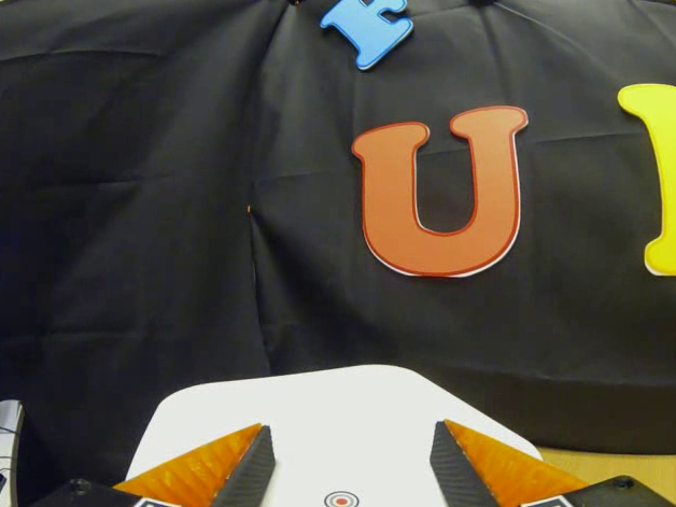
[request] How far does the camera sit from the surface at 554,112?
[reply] 38.5 centimeters
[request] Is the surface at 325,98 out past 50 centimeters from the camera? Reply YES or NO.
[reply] YES
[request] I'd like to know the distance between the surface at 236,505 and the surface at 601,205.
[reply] 48.3 centimeters
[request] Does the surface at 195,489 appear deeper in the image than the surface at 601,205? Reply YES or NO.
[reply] NO
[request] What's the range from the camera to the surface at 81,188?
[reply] 60.4 centimeters
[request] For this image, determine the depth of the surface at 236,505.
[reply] 8.0 centimeters
